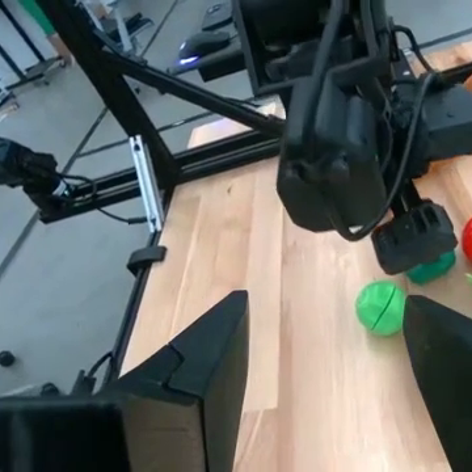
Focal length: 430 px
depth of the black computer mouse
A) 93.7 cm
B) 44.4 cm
A
